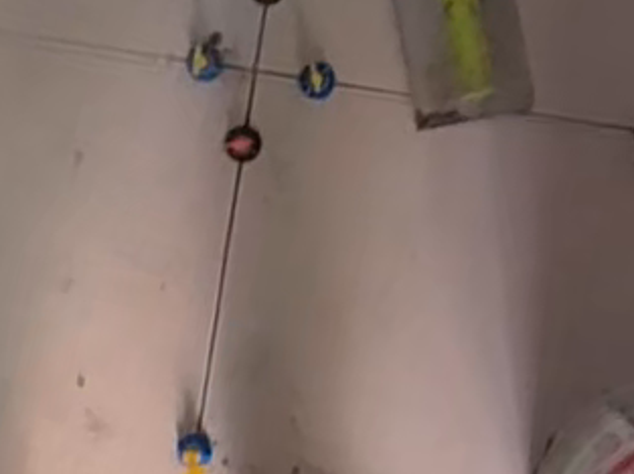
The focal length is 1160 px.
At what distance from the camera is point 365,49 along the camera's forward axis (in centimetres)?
101.2

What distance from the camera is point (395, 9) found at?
1011 mm

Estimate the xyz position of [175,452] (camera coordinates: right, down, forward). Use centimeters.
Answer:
(-12.9, 19.6, 106.1)

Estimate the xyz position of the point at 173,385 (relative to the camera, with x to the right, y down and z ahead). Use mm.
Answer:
(-131, 135, 1058)

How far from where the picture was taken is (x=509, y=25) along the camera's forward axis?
996 mm

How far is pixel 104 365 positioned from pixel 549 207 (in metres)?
0.427

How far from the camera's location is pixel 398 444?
3.475 feet

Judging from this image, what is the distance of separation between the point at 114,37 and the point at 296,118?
177 millimetres

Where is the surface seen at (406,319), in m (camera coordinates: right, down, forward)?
(0.080, 0.074, 1.049)

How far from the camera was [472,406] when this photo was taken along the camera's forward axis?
41.45 inches

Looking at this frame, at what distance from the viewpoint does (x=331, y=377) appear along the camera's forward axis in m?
1.060

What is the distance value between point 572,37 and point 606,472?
37.2 cm

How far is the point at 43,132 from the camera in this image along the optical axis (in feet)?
3.418

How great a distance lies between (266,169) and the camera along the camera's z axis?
40.62 inches

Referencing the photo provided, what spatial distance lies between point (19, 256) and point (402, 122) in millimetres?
365

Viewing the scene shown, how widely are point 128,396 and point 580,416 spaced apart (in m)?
0.406

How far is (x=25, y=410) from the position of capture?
106.0 cm

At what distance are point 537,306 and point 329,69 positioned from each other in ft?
0.930
